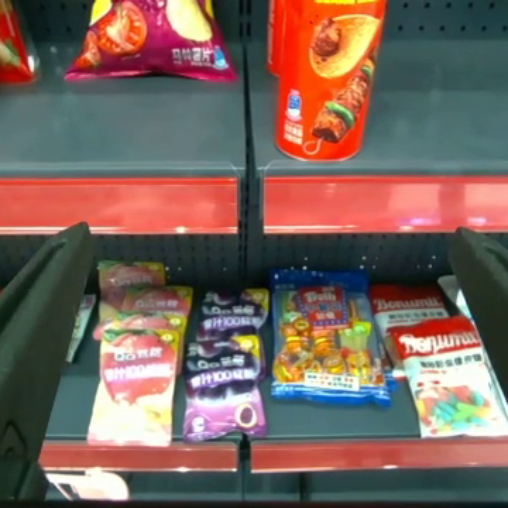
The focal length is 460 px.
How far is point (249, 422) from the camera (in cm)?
60.8
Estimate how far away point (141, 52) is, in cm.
44.0
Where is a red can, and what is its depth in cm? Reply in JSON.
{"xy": [332, 30], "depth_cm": 27.7}
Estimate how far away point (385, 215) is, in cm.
32.8
